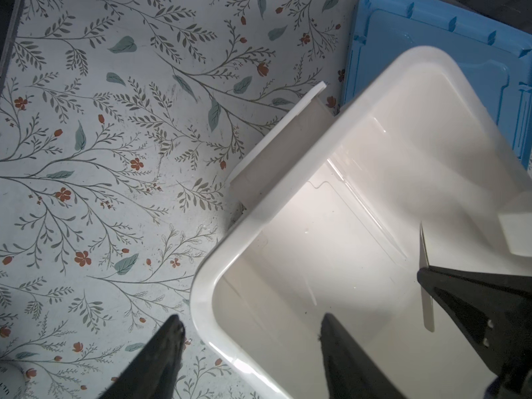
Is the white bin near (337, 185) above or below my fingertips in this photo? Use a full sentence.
The white bin near (337, 185) appears above the fingertips in the photo.
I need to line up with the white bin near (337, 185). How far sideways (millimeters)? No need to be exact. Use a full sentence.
To line the gripper up with the white bin near (337, 185), it needs to move 131 millimeters right.
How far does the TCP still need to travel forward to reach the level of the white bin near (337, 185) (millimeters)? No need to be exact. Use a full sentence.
Counting only the direction the gripper points, the white bin near (337, 185) is ahead of the jaw tips by 238 millimeters.
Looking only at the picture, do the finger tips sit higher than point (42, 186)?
No.
